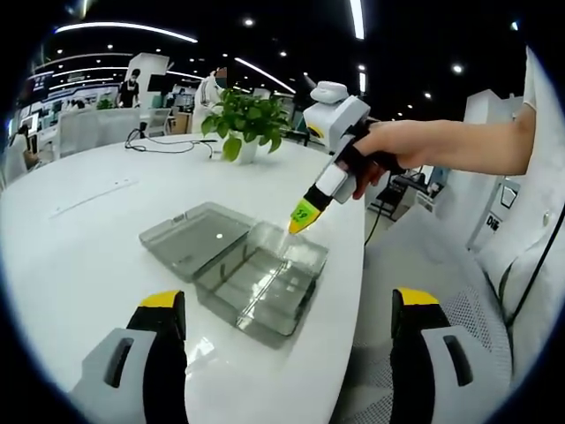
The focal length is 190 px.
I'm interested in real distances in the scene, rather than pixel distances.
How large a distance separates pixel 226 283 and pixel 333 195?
0.560ft

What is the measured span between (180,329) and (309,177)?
0.741 meters

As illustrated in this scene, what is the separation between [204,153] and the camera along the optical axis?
0.725 m

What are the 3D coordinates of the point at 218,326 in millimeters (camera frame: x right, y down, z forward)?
(-74, 126, 164)

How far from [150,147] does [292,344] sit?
2.963 ft

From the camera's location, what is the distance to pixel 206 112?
4.303 feet

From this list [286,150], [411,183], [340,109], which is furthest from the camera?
[411,183]

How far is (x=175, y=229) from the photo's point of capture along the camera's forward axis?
244 mm

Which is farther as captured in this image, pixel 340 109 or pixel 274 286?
pixel 274 286

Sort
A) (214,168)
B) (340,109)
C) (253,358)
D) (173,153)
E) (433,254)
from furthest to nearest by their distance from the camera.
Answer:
(173,153) > (214,168) > (433,254) > (340,109) > (253,358)

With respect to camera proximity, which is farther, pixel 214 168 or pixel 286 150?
pixel 286 150

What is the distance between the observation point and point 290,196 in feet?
1.746

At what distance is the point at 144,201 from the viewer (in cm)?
31.2

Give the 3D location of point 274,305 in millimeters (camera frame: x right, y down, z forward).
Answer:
(-16, 118, 210)

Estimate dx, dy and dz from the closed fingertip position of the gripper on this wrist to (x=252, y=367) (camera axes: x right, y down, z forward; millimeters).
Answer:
(-38, 96, 16)

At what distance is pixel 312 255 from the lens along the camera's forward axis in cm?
27.2

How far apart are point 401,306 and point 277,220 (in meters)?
0.334

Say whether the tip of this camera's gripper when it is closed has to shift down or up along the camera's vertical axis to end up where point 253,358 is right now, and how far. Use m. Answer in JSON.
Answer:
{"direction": "down", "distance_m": 0.091}

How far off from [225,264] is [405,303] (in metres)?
0.204

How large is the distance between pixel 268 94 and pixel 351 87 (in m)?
2.486

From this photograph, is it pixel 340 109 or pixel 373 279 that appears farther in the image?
pixel 373 279

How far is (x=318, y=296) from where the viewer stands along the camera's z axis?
241 millimetres

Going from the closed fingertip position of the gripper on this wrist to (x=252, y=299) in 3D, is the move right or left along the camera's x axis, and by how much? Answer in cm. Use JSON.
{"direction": "left", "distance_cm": 4.7}

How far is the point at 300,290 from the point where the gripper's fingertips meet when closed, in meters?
0.139

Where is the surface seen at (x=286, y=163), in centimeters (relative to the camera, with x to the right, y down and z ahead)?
(-0.2, -23.0, 89.2)

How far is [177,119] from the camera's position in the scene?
3602 mm

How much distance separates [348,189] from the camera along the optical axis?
0.655ft
